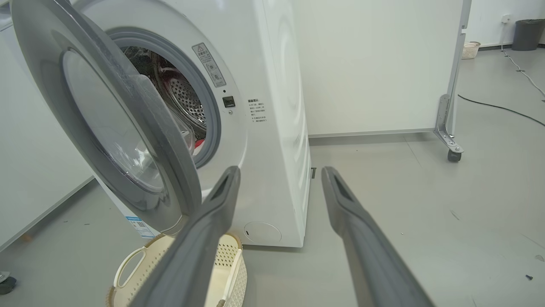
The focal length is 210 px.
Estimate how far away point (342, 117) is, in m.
0.934
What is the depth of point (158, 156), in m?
0.240
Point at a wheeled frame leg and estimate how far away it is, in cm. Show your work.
Pixel: (454, 149)
Opposite edges: (439, 103), (453, 161)
Apparent size = √((453 − 439)² + (161 − 103)²) = 60 px
Actual size ≈ 23.3 cm
Distance = focal length × actual size ÷ apparent size = 210 × 23.3 ÷ 60 = 81.5 cm
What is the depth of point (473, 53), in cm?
185.0
